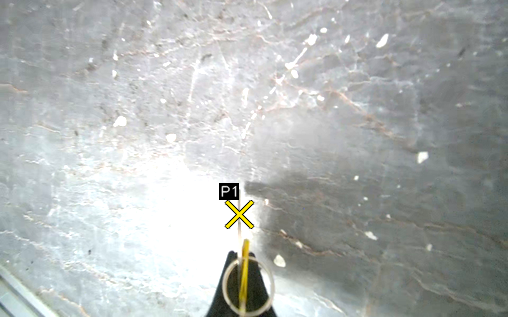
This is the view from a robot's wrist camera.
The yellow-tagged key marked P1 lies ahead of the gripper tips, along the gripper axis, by 3 cm.
